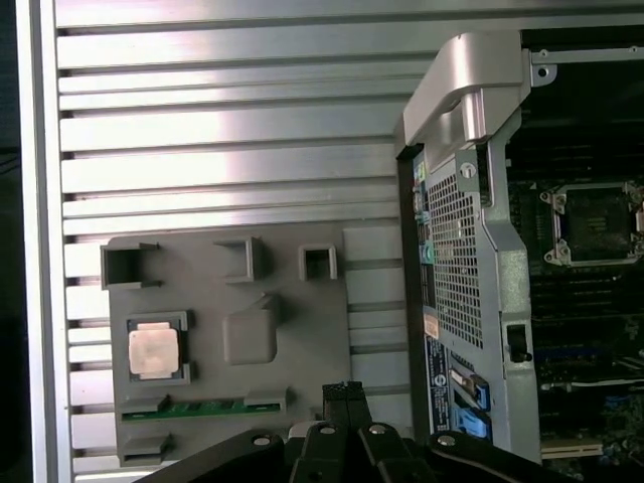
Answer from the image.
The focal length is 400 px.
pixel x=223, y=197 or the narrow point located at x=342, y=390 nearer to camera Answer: The narrow point located at x=342, y=390.
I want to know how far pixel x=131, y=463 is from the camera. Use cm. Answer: 33.9 cm.
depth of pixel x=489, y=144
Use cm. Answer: 22.6 cm.
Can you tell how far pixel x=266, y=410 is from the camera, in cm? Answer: 34.2 cm.
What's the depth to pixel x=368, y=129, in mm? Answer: 382 mm.
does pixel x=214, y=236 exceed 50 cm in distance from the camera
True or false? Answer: False.
